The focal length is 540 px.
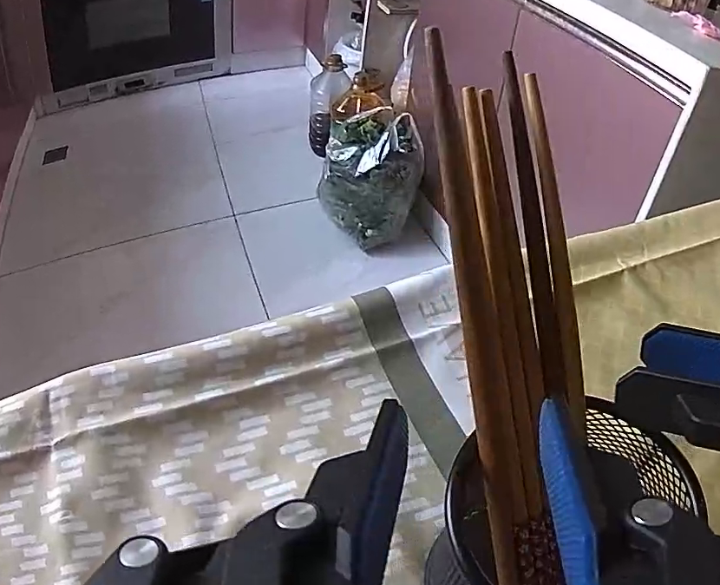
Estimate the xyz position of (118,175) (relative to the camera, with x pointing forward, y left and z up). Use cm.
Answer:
(166.5, 84.0, 38.0)

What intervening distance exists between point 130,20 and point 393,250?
1511 mm

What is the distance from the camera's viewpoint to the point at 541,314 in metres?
0.160

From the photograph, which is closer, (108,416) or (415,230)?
(108,416)

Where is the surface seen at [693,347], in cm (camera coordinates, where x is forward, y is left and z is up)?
(14.3, -10.3, -1.8)

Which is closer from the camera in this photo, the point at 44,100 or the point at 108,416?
the point at 108,416

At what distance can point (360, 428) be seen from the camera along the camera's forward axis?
0.892 feet

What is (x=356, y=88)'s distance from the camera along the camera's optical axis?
1.517 metres

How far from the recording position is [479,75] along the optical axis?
1055 millimetres

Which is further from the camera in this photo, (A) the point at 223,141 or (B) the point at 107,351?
(A) the point at 223,141

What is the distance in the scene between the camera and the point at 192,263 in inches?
55.04

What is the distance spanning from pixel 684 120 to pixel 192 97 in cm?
195.0

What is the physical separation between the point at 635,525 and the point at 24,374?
1391 mm

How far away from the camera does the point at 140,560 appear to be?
0.242 ft

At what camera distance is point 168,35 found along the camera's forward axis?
77.79 inches

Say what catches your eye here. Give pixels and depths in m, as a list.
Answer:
- patterned tablecloth (162, 464): 0.250 m

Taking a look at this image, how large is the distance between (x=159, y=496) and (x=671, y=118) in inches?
28.58

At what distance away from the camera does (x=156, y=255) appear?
1411mm
